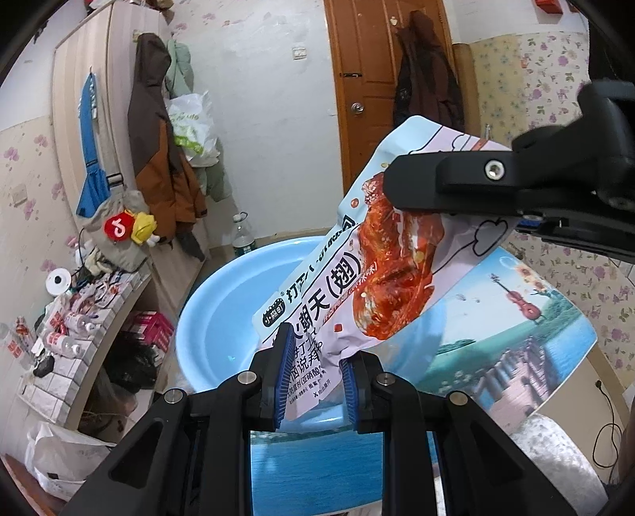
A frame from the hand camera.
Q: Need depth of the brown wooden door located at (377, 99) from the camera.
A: 1247 millimeters
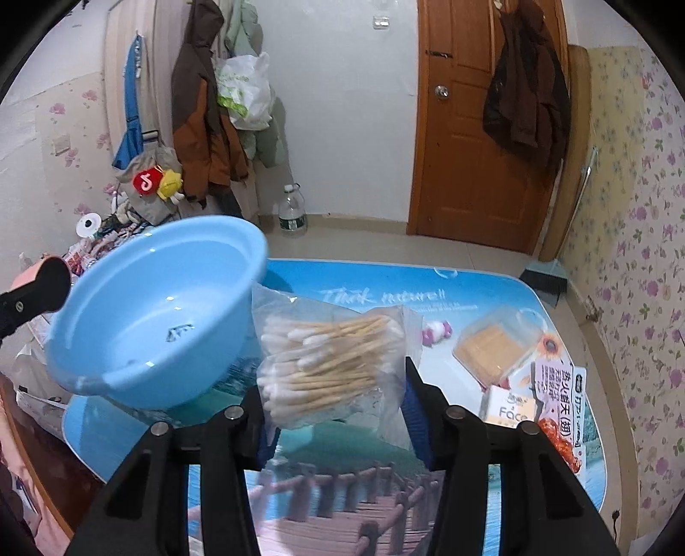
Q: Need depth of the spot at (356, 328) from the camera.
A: 108 millimeters
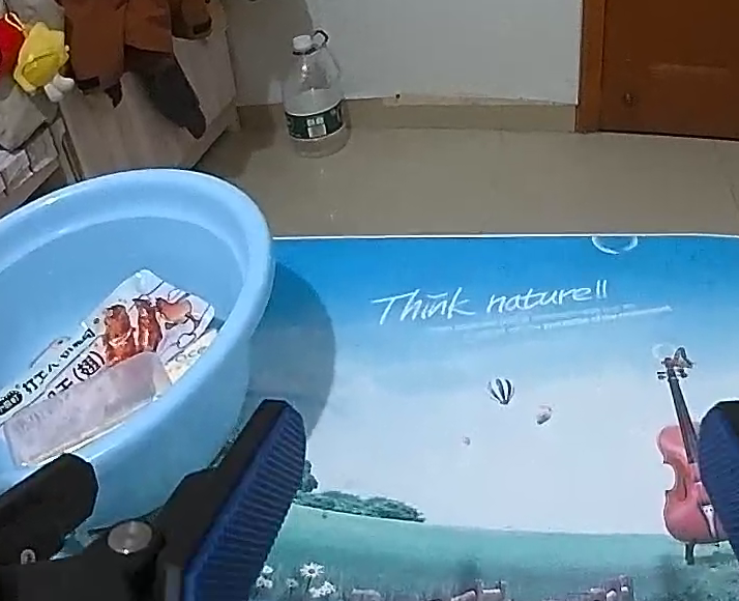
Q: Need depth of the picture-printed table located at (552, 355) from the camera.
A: 370 millimeters
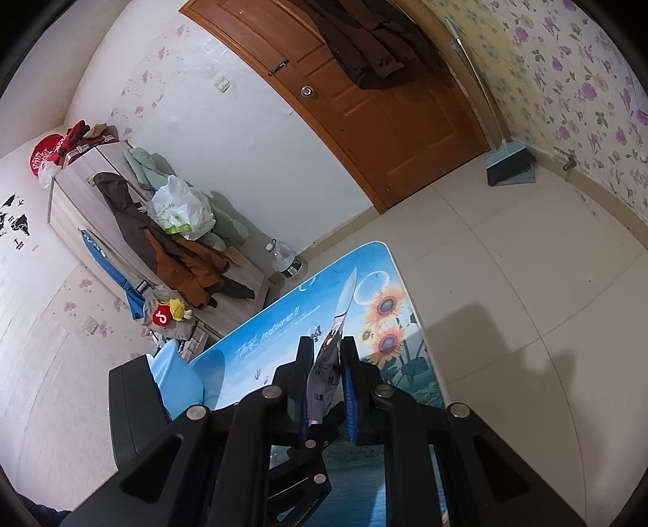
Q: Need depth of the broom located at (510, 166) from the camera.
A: 873 millimeters
